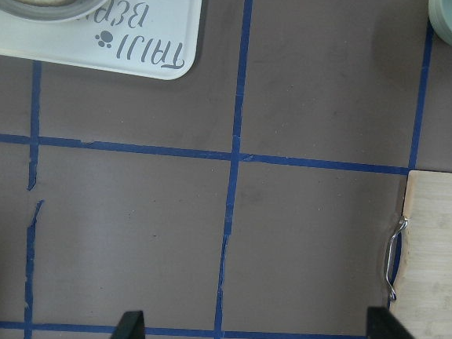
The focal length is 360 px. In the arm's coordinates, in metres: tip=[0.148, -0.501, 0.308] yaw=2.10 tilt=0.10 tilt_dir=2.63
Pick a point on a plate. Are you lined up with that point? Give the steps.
Plate: pixel (33, 12)
Going straight down, the gripper lands at: (214, 216)
Offset right in the picture ≈ -0.204 m
Offset up in the picture ≈ 0.244 m
Picture right, in the arm's axes = (cos(yaw), sin(yaw)) = (cos(2.10), sin(2.10)) = (-0.505, 0.863)
Picture up, in the arm's axes = (-sin(yaw), cos(yaw)) = (-0.863, -0.505)
Move = offset right × picture right + offset up × picture up = -0.204 × (-0.505, 0.863) + 0.244 × (-0.863, -0.505) = (-0.108, -0.299) m
Target = tip + move = (0.148, -0.501) + (-0.108, -0.299) = (0.040, -0.800) m
Length of the move = √((-0.108)² + (-0.299)²) = 0.318 m
Lined up (within 0.02 m)? 0.318 ≥ 0.02, so no
